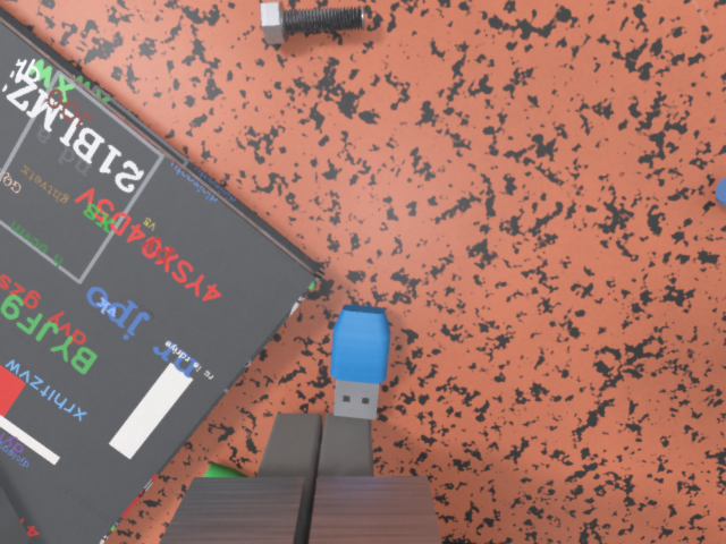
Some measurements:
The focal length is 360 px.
The USB stick - right of the hand or not?
Yes.

How far is the spot at 494,171 displaced sideways from the gripper fingers? Roughly is fine.
Best guess: 45 millimeters right.

fingers -> the spot at 288,126: lateral, vertical, depth? Roughly is fine.
Looks like 8 millimeters left, 83 millimeters up and 11 millimeters forward.

If I wanted my jaws lined up with the spot at 440,262, how far would I slide sideways? Roughly is fine.
Just about 32 millimeters right.

sideways + vertical offset from gripper axis to the bolt
Roughly is fine.
Shift it 1 millimeter left and 105 millimeters up.

